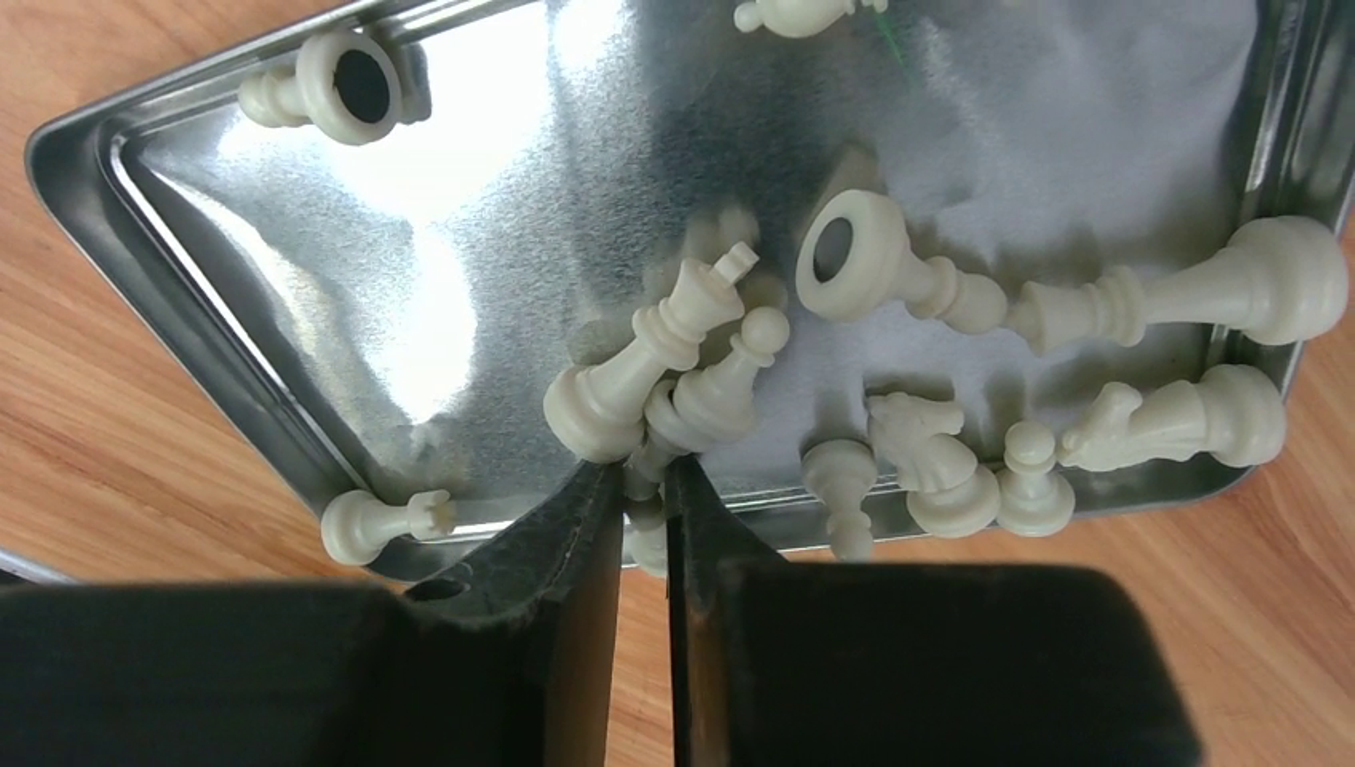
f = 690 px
<question>Width of the pawn near (1037, 491) please.</question>
<answer>~1.3 cm</answer>
<question>What's the depth to the shiny metal tray near (374, 286)?</question>
<answer>~13.0 cm</answer>
<question>What's the z-distance of the pawn near (1037, 491) from the camera?</question>
<answer>~12.9 cm</answer>
<question>Measure the shiny metal tray near (374, 286) to the pawn near (1037, 491), straight line.</question>
<answer>~13.2 cm</answer>
